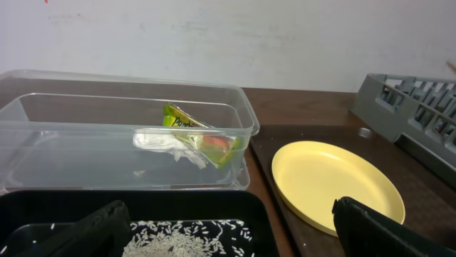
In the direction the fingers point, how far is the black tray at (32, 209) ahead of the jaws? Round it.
4in.
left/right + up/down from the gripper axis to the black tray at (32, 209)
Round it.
Left by 8in, then down by 4in.
